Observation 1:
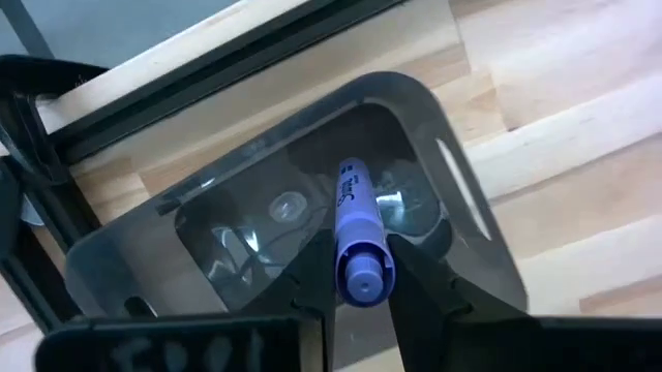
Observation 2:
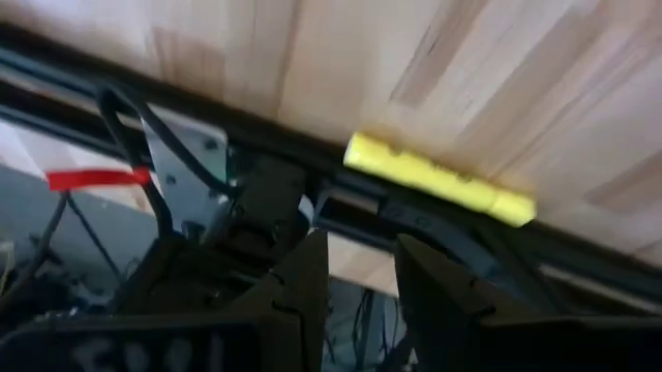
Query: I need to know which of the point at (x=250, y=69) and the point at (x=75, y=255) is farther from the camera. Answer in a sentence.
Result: It would be the point at (x=75, y=255).
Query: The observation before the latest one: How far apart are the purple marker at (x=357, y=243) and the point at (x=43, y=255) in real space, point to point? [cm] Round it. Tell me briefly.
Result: Roughly 28 cm in a straight line.
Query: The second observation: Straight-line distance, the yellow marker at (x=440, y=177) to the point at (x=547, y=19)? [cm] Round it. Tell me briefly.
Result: Around 9 cm, point to point.
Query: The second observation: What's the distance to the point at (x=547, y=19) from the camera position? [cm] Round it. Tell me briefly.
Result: Roughly 13 cm.
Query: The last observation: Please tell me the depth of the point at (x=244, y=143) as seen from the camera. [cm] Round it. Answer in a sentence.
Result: That's 19 cm.
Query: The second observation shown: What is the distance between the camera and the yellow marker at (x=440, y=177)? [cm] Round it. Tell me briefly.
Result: 20 cm from the camera.
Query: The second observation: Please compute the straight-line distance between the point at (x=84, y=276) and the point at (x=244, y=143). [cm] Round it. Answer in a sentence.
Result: They're about 445 cm apart.
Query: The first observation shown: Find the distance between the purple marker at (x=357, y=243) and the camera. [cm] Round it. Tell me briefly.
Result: About 9 cm from the camera.
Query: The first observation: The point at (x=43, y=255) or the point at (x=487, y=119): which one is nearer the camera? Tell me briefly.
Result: The point at (x=487, y=119), it seems.
